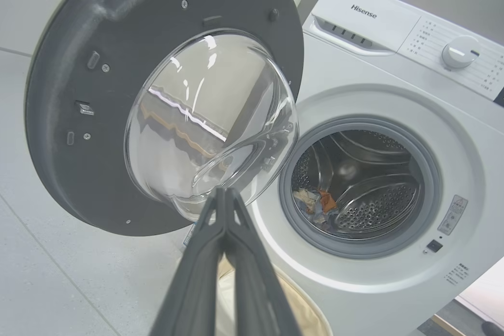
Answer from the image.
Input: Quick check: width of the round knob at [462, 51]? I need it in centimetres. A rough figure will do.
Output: roughly 7 cm
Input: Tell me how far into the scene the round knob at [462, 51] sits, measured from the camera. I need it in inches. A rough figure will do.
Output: roughly 17 in
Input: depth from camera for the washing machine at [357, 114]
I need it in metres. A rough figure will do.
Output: roughly 0.52 m
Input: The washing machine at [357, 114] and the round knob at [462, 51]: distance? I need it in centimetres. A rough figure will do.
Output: roughly 21 cm
